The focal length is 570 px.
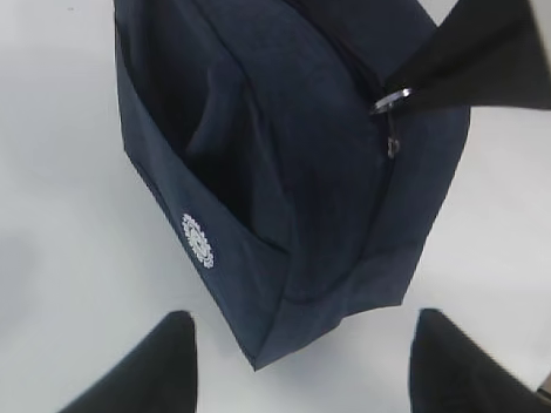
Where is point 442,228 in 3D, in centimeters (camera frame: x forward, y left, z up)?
(44.9, -13.1, -1.7)

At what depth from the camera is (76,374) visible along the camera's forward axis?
1.214 ft

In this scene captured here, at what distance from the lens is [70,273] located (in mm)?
401

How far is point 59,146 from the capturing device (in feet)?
1.478

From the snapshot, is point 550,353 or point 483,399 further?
point 550,353

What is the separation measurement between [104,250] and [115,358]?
0.077 meters

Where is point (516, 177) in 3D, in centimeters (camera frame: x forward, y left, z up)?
(48.1, -20.3, 2.4)

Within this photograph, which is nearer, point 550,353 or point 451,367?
point 451,367

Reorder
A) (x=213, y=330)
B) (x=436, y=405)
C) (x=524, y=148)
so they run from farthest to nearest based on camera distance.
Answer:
(x=524, y=148) → (x=213, y=330) → (x=436, y=405)

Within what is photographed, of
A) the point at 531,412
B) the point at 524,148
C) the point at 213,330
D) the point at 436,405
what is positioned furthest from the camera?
the point at 524,148

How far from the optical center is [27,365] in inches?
14.57

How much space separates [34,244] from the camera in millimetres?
409

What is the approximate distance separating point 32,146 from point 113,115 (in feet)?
0.211

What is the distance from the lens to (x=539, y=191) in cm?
47.6

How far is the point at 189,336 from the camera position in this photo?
112mm

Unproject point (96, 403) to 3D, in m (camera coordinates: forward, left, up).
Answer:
(0.084, 0.025, -0.028)

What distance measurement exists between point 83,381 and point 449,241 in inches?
10.96

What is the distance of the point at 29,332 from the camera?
1.247 ft

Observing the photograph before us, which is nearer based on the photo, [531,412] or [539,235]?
[531,412]

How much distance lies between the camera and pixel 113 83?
48.4 centimetres

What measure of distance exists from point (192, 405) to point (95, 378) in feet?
0.924

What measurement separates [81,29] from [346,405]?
38.0 centimetres

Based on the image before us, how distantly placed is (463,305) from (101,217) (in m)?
0.271
